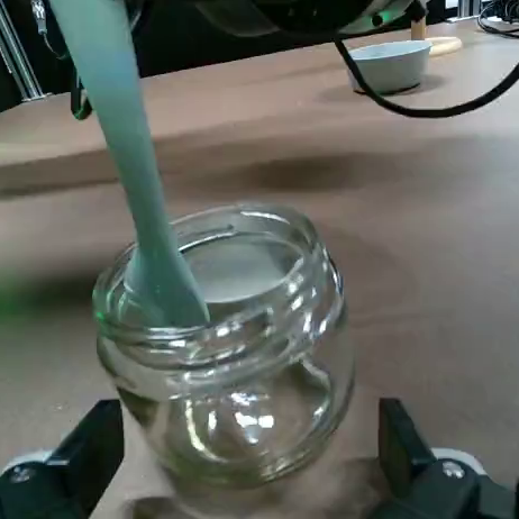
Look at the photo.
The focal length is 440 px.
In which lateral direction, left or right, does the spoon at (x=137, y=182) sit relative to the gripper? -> To line up with the spoon at (x=137, y=182), the gripper must shift left.
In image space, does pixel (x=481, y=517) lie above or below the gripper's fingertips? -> In the frame, pixel (x=481, y=517) is below the gripper's fingertips.
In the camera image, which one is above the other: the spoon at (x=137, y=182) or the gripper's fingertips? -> The spoon at (x=137, y=182) appears above the gripper's fingertips in the camera image.
